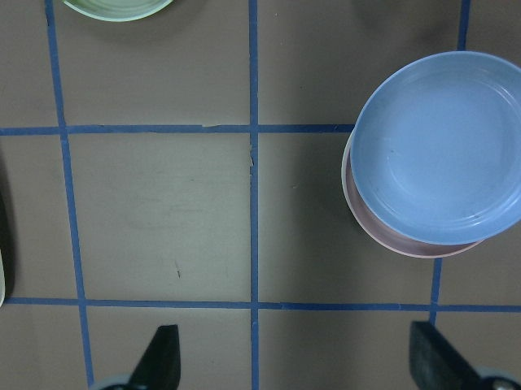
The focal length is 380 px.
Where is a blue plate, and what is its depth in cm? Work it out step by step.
Pixel: (436, 146)
Endpoints: (435, 54), (435, 243)
Apparent size = 243 - 54 = 189 px
Actual size ≈ 20.2 cm
Depth = focal length * actual size / apparent size = 380 * 20.2 / 189 = 40.6 cm
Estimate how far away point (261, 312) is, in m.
0.520
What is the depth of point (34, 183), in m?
0.496
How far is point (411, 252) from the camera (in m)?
0.466
